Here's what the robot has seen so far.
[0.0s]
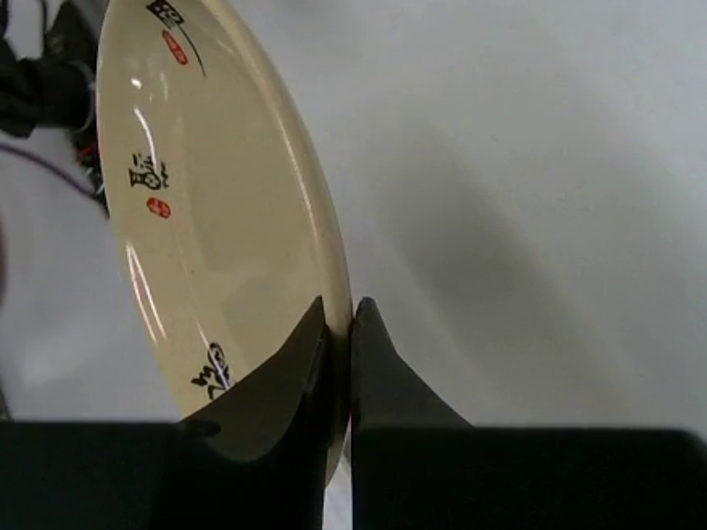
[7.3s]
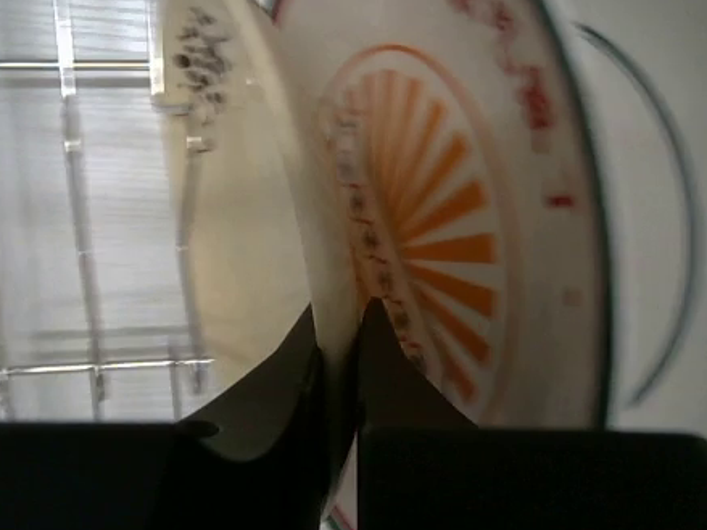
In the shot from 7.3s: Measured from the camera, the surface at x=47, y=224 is 25.0 cm away.
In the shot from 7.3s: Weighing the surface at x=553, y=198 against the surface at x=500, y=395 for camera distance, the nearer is the surface at x=553, y=198.
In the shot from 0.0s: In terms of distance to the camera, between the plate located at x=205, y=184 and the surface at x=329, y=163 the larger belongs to the surface at x=329, y=163.
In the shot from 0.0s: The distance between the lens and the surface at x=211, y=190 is 20.5 cm.
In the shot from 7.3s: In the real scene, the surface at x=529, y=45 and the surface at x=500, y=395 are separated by 7.1 cm, point to point.
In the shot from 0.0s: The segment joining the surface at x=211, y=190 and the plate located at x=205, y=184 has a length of 0.4 cm.
